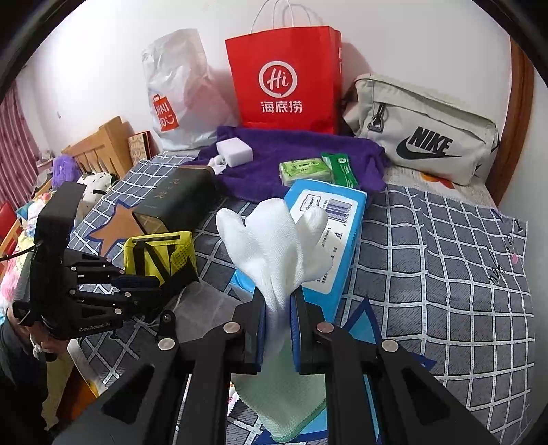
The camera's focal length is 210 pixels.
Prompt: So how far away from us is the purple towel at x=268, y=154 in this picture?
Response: I'd say 41.4 centimeters.

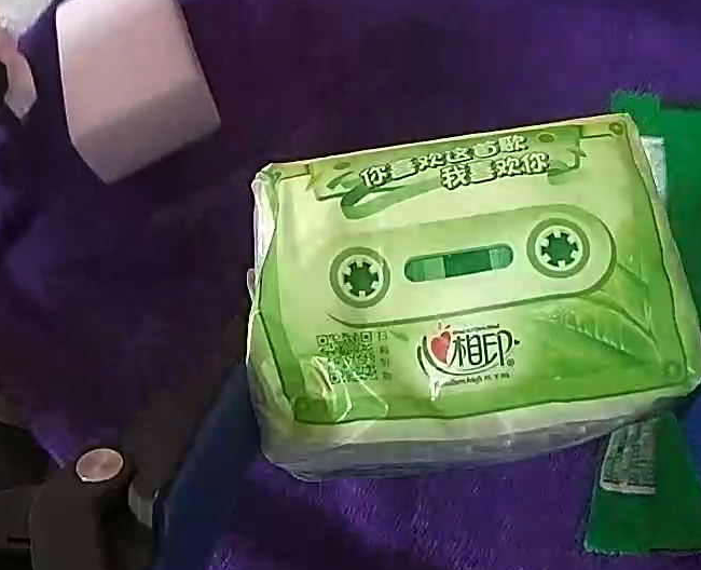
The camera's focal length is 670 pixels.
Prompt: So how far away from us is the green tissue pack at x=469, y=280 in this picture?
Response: I'd say 10.4 centimeters.

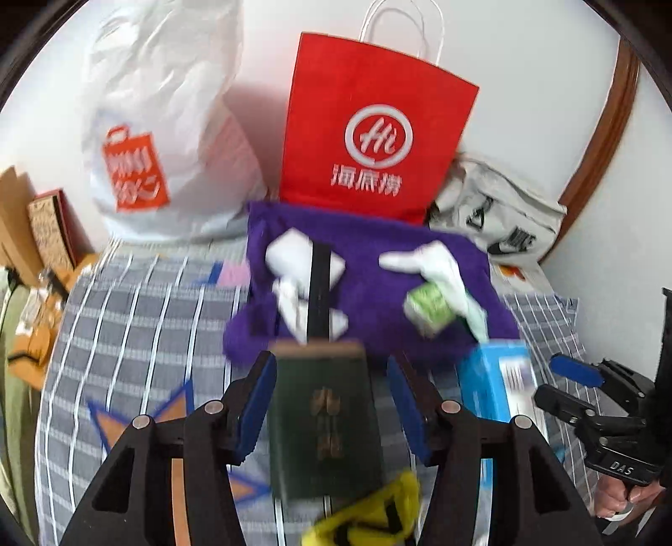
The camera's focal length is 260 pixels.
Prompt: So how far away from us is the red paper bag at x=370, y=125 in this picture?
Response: I'd say 25.9 centimeters.

